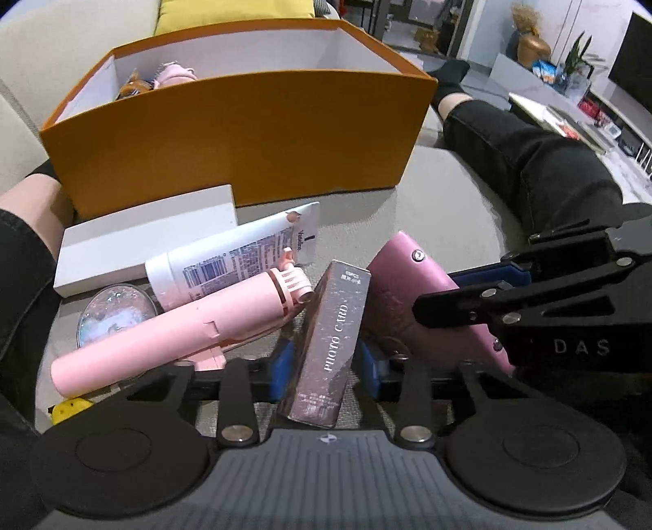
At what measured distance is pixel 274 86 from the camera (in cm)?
15.7

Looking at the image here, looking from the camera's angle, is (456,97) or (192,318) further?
(456,97)

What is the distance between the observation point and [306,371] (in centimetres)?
13.0

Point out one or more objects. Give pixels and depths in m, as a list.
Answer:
- open orange box (245, 135): 0.182 m
- glittery disc (114, 314): 0.171 m
- pink stick-shaped gadget (171, 330): 0.155 m
- white tube (236, 257): 0.177 m
- flat white box (143, 241): 0.185 m

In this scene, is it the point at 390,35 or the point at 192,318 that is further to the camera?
the point at 390,35

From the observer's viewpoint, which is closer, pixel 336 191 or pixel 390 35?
pixel 336 191

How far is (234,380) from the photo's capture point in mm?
83

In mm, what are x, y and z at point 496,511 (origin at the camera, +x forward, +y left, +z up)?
(36, -30, -41)

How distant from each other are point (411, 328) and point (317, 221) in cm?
9.0

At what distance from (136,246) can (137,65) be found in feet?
0.80

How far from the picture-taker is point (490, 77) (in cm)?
188.6

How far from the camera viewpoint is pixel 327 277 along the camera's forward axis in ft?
0.50

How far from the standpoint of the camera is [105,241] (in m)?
0.18

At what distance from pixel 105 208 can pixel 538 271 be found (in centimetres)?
29.8

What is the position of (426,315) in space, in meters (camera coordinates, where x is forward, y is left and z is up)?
(0.148, -0.051, -0.018)

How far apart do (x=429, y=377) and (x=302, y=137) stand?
0.18m

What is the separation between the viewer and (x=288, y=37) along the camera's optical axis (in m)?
0.27

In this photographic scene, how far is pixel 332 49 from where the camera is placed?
0.975 feet
